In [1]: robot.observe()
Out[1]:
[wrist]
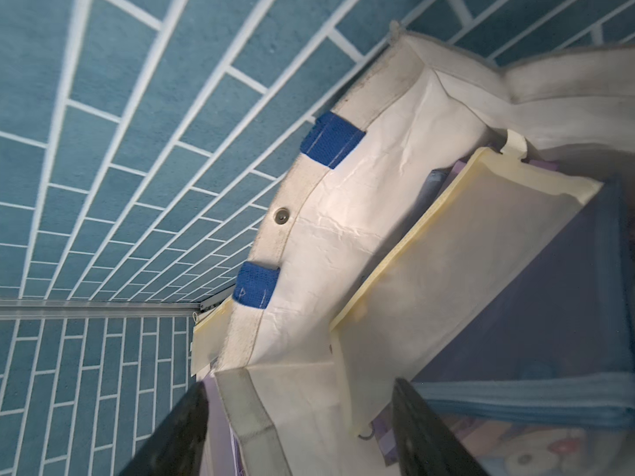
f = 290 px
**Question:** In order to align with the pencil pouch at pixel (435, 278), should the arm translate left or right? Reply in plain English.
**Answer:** I'm going with right.

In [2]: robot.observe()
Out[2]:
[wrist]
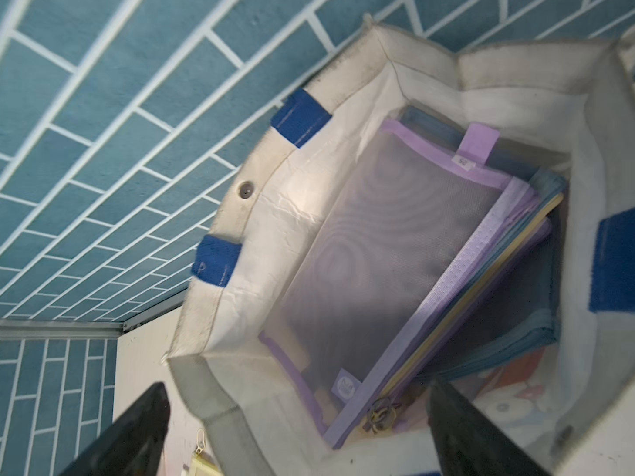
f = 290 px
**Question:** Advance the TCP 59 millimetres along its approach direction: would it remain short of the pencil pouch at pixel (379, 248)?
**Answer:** yes

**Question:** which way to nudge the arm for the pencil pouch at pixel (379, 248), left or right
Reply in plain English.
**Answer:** Right, judging by the image.

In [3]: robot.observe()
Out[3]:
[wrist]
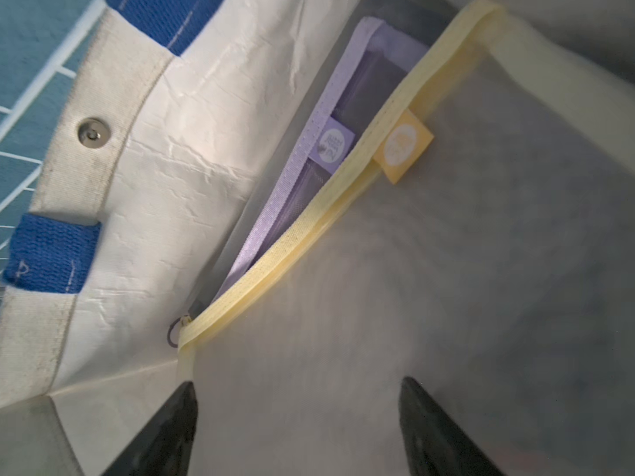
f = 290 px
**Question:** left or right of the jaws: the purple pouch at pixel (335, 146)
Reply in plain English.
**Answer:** Should be right.

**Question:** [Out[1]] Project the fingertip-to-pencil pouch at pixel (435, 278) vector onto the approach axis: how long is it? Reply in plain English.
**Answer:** Close to 131 millimetres.

